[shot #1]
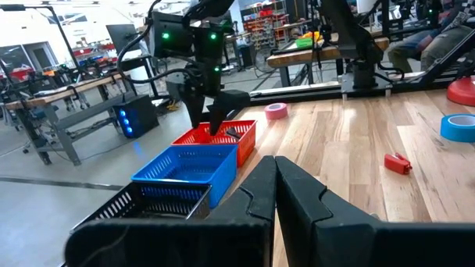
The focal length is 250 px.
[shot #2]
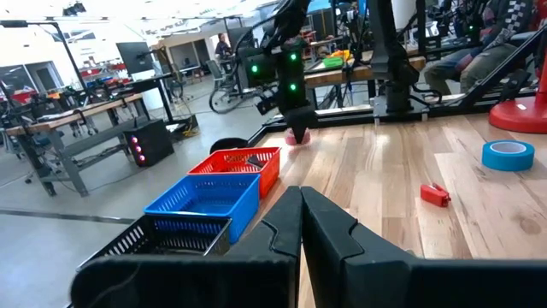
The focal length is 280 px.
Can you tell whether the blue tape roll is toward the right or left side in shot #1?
Right
